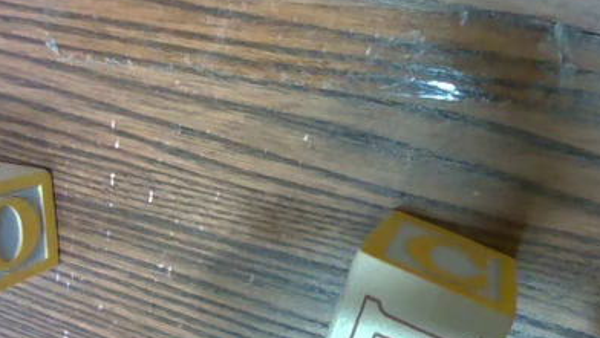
Q: I need to know: is the point at (37,289) over 15 inches from the camera? Answer yes or no.
A: No
Q: I need to know: is the point at (467,317) over 6.5 inches from the camera? Answer yes or no.
A: No
Q: which one closer to camera, the point at (8,337) or the point at (75,123)?
A: It looks like the point at (75,123) is nearer.
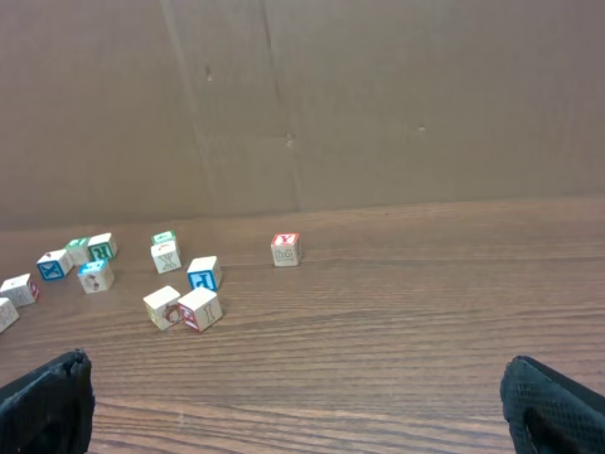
Q: I need to know: is the point at (352,348) over 20 inches from the camera? Answer yes or no.
A: No
Q: I need to know: is the point at (299,197) over 11 inches from the camera? Answer yes or no.
A: Yes
Q: which one closer to camera, the point at (430,53) or the point at (279,180)?
A: It looks like the point at (430,53) is nearer.
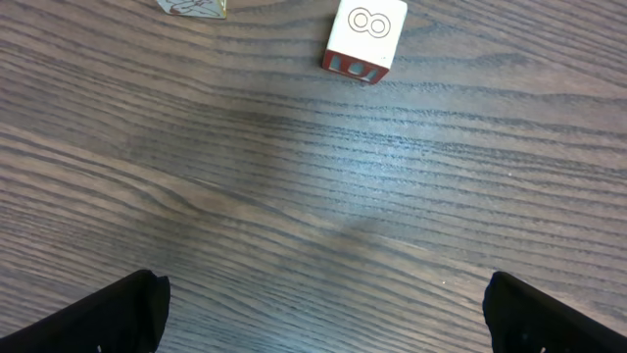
Q: I need to know: is the point at (472,238) over 10 inches from the camera? Answer yes or no.
A: No
Q: I need to know: is the point at (54,165) over 3 inches from the camera? Answer yes or no.
A: Yes
Q: which one closer to camera, the point at (129,301) or the point at (44,209)?
A: It looks like the point at (129,301) is nearer.
